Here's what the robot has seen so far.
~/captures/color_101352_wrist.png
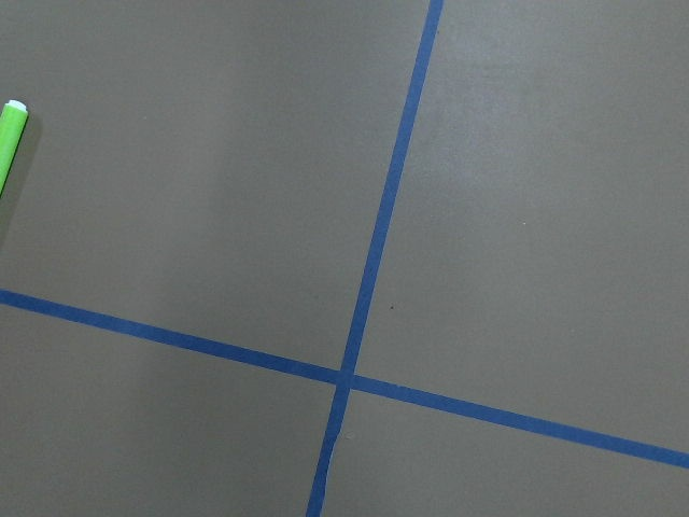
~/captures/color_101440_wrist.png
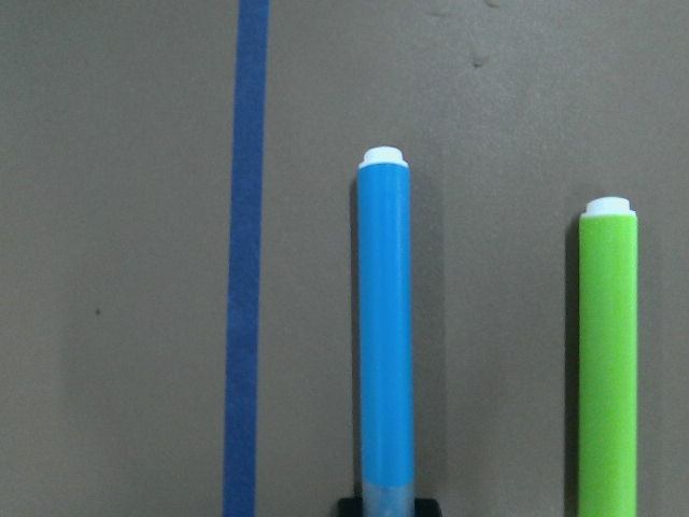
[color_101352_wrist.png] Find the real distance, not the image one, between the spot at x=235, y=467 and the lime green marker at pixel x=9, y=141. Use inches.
It comes to 11.4 inches.
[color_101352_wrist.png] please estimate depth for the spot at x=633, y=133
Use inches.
It's 14.8 inches away.
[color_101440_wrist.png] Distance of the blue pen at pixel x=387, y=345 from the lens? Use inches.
The camera is 5.6 inches from the blue pen at pixel x=387, y=345.
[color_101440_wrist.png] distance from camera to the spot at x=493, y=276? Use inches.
I'd estimate 6.2 inches.
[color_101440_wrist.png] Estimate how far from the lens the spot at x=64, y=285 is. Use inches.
It's roughly 6.3 inches from the lens.
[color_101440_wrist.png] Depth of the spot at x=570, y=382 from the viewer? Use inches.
Looks like 6.1 inches.
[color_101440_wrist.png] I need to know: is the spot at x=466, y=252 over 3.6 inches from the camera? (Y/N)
Y
